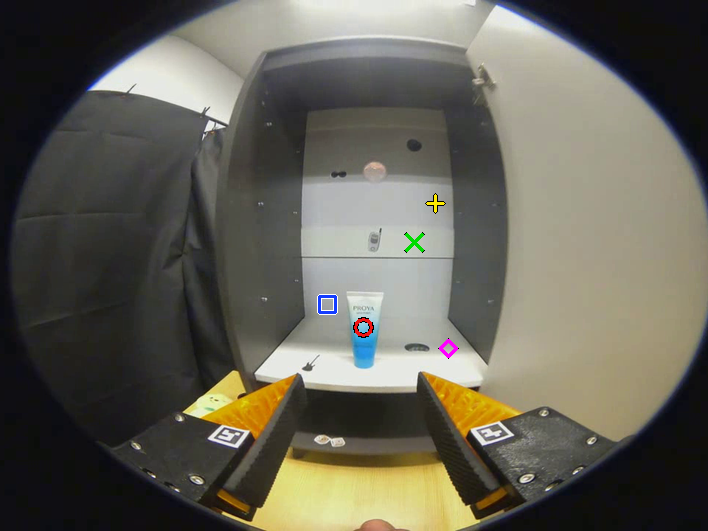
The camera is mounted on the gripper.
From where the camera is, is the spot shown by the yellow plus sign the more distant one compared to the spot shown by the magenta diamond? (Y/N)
Y
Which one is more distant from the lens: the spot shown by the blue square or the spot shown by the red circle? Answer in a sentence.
Of the two, the spot shown by the blue square and the spot shown by the red circle, the farther is the spot shown by the blue square.
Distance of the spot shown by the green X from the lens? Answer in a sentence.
Along the camera's viewing axis, the spot shown by the green X is 0.491m out.
